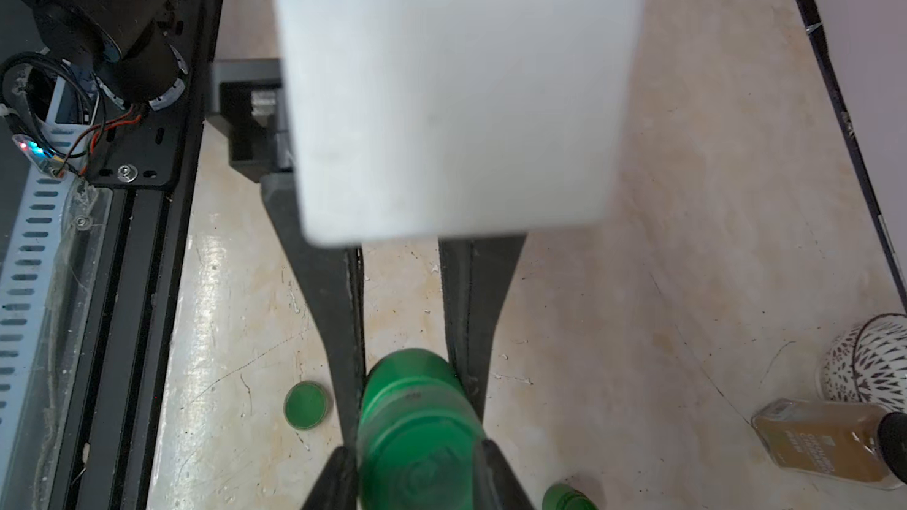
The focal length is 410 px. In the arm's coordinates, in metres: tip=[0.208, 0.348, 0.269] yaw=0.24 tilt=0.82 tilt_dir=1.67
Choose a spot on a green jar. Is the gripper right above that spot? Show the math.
Green jar: at (420, 430)
Where the gripper would land: (414, 466)
Offset right in the image ≈ 0.001 m
Offset up in the image ≈ 0.007 m
Image right, in the arm's axes = (cos(yaw), sin(yaw)) = (cos(0.24), sin(0.24)) = (0.971, 0.238)
Image up, in the arm's axes = (-sin(yaw), cos(yaw)) = (-0.238, 0.971)
Move = offset right · image right + offset up · image up = 0.001 · (0.971, 0.238) + 0.007 · (-0.238, 0.971) = (-0.001, 0.007) m
New position = tip + move = (0.208, 0.348) + (-0.001, 0.007) = (0.207, 0.355) m
Distance to move = √((-0.001)² + 0.007²) = 0.007 m
Lined up (within 0.02 m)? 0.007 < 0.02, so yes
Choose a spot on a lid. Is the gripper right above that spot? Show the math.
Lid: at (306, 402)
Where the gripper would land: (414, 466)
Offset right in the image ≈ -0.046 m
Offset up in the image ≈ 0.007 m
Image right, in the arm's axes = (cos(yaw), sin(yaw)) = (cos(0.24), sin(0.24)) = (0.971, 0.238)
Image up, in the arm's axes = (-sin(yaw), cos(yaw)) = (-0.238, 0.971)
Move = offset right · image right + offset up · image up = -0.046 · (0.971, 0.238) + 0.007 · (-0.238, 0.971) = (-0.046, -0.004) m
New position = tip + move = (0.208, 0.348) + (-0.046, -0.004) = (0.162, 0.344) m
Distance to move = √((-0.046)² + (-0.004)²) = 0.046 m
Lined up (within 0.02 m)? 0.046 ≥ 0.02, so no
